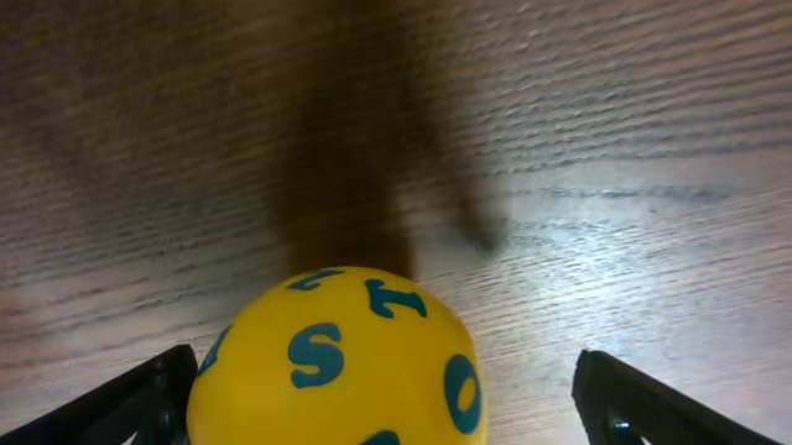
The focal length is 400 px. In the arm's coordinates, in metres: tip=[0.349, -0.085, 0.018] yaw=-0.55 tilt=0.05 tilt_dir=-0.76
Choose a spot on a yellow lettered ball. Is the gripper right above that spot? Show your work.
Yellow lettered ball: pixel (339, 366)
Where the gripper would land: (388, 298)
Offset right in the picture ~ -0.010 m
Offset up in the picture ~ 0.021 m (measured in the arm's xy plane; from this camera angle, the point appears below the landing spot)
Picture right, in the arm's axes = (cos(yaw), sin(yaw)) = (cos(-0.55), sin(-0.55)) = (0.853, -0.523)
Picture up, in the arm's axes = (-sin(yaw), cos(yaw)) = (0.523, 0.853)
Move = offset right * picture right + offset up * picture up = -0.010 * (0.853, -0.523) + 0.021 * (0.523, 0.853) = (0.002, 0.023) m
Goal = tip + move = (0.349, -0.085) + (0.002, 0.023) = (0.351, -0.062) m
Distance to move = sqrt(0.002**2 + 0.023**2) = 0.023 m
Lined up (within 0.02 m)? 0.023 >= 0.02, so no
